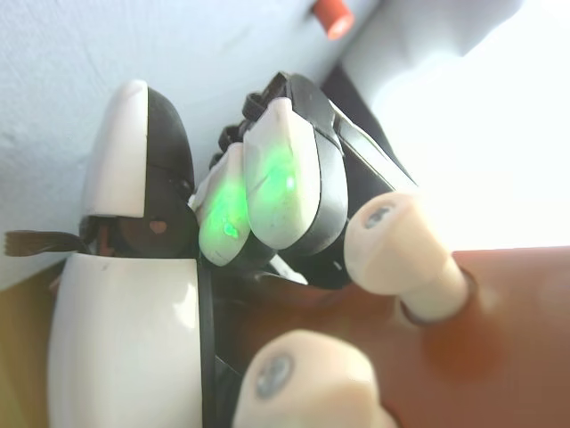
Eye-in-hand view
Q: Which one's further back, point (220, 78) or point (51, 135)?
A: point (220, 78)
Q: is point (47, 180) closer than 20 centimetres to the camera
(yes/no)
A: no
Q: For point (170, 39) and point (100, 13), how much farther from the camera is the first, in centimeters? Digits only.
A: 5.2
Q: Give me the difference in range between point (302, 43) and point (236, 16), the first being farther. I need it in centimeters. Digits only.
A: 9.9
